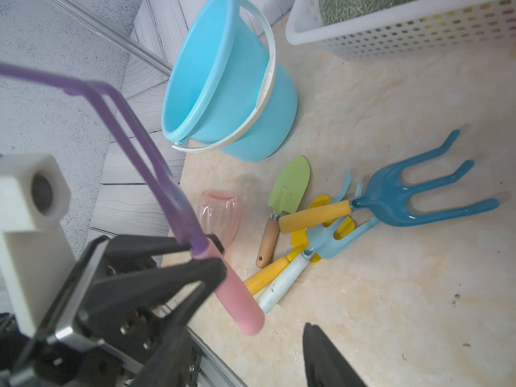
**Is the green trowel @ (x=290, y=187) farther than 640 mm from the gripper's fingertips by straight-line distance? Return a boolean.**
False

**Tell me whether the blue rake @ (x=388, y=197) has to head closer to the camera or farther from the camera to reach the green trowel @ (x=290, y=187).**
Farther

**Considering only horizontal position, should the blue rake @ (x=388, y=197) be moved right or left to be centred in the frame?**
Left

